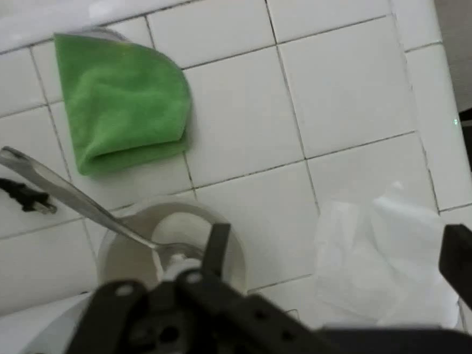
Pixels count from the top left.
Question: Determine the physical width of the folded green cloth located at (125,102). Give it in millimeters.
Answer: Approx. 112 mm.

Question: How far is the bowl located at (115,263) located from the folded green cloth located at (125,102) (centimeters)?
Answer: Approx. 14.2 cm.

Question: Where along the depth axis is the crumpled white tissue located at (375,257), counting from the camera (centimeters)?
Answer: Approx. 34.3 cm.

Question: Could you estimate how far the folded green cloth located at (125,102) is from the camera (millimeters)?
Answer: Approx. 350 mm.

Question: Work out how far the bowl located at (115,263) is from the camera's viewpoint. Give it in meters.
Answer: Approx. 0.338 m.

